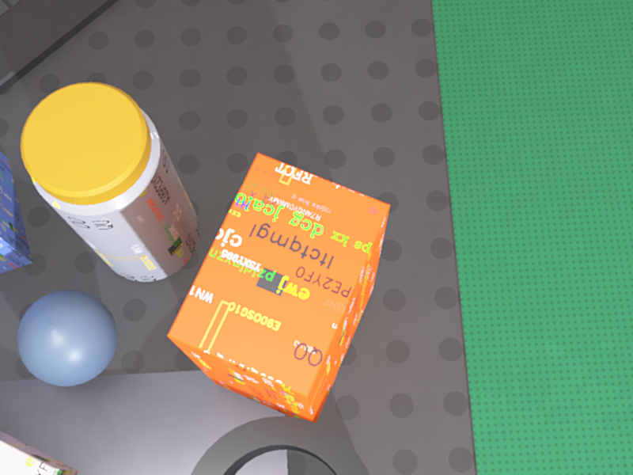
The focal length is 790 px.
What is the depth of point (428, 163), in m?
0.53
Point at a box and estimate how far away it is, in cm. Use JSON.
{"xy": [283, 287], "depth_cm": 34.6}
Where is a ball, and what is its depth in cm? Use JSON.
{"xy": [67, 338], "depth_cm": 44.1}
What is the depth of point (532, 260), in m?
1.38
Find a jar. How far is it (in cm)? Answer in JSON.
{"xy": [111, 179], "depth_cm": 37.0}
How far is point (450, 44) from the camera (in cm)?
151.8
